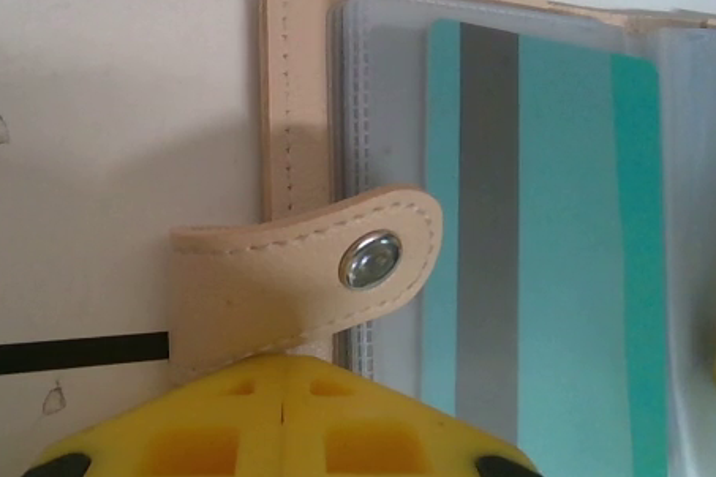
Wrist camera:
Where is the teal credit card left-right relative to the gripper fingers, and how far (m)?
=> From here, 0.044 metres right.
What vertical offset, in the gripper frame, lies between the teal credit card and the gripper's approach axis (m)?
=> Target offset 0.004 metres up.
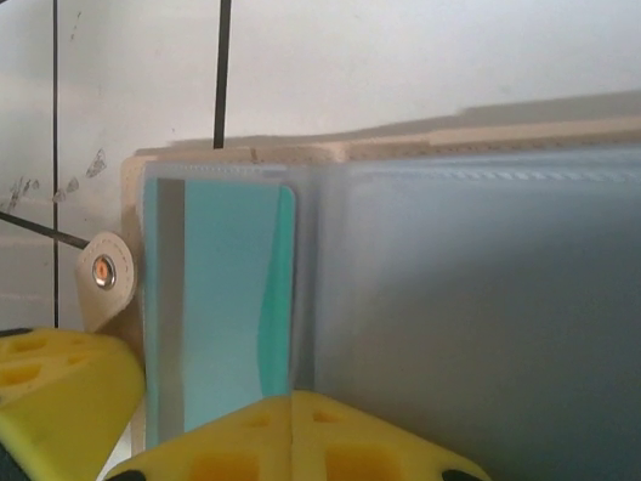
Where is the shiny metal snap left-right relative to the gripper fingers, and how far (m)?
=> From here, 0.052 metres left.
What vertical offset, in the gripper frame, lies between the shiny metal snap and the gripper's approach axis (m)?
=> Target offset 0.004 metres up.
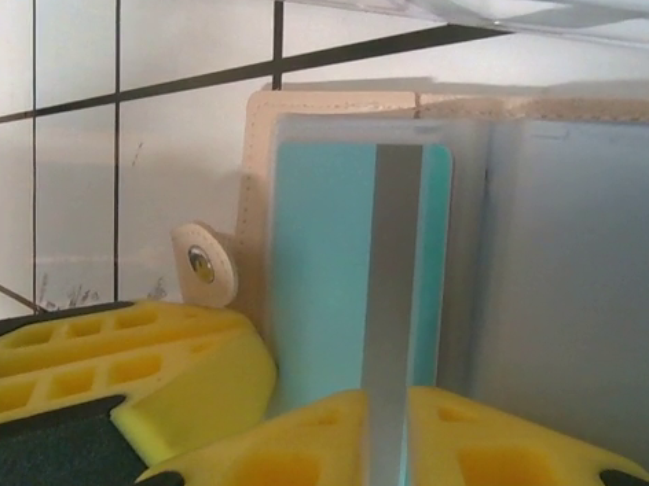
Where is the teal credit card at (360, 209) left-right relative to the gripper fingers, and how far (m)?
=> From here, 0.006 metres left.
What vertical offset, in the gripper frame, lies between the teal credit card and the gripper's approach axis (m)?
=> Target offset 0.025 metres up.
